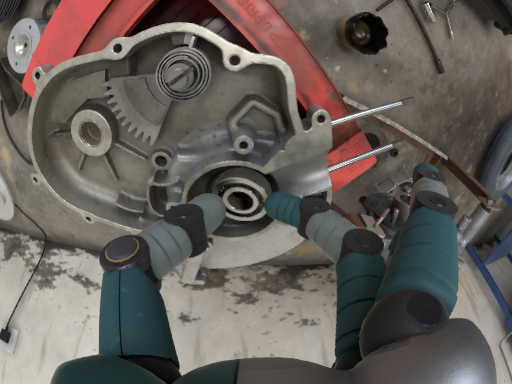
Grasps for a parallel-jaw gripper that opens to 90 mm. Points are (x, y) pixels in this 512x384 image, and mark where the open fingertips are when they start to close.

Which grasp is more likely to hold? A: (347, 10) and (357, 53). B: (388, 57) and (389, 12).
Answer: A

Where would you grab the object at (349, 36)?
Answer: [[349, 10], [352, 54]]

